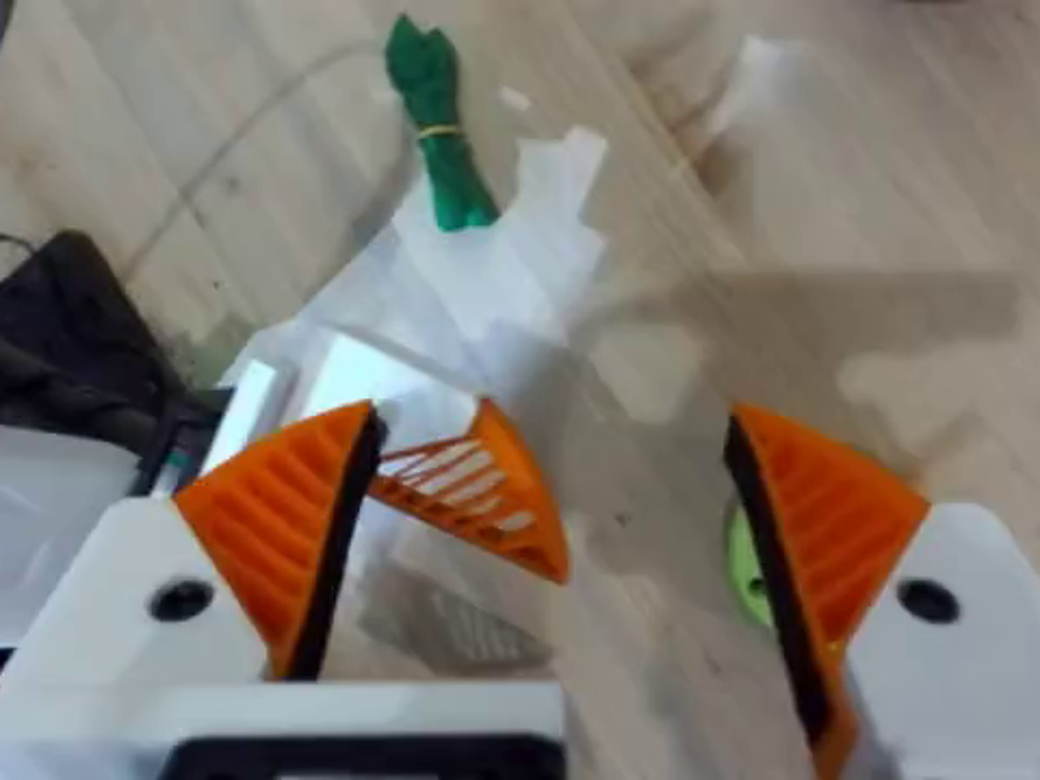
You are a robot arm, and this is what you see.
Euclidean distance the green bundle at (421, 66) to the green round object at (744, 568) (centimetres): 28
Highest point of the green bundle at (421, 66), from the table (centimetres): 2
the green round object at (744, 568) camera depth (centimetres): 37
